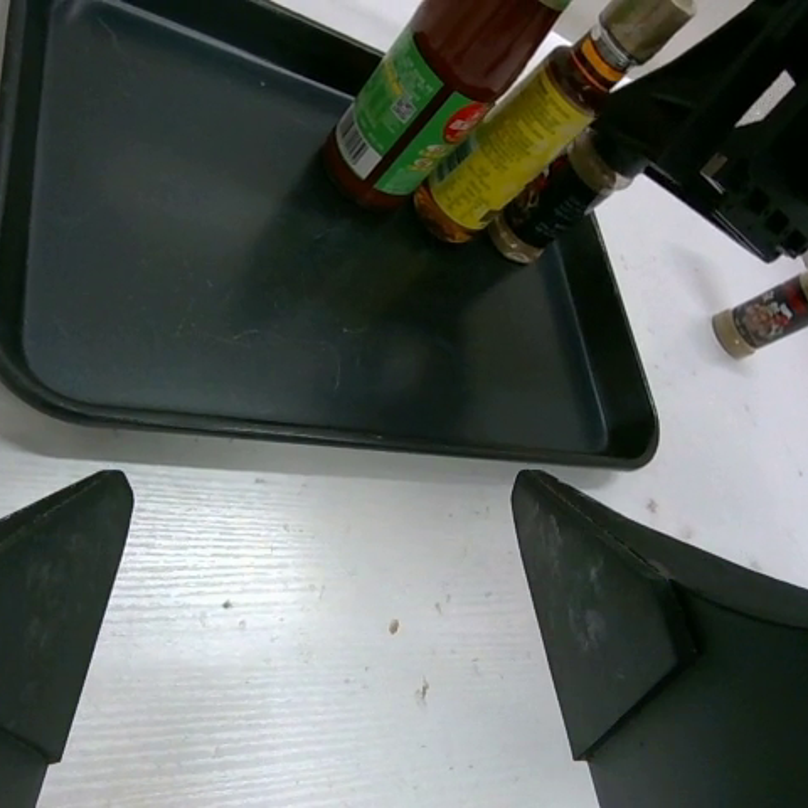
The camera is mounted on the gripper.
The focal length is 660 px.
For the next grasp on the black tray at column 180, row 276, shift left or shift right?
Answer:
left
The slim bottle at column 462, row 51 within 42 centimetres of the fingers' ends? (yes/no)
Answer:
yes
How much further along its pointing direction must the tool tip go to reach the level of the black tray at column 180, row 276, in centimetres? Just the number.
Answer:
13.4
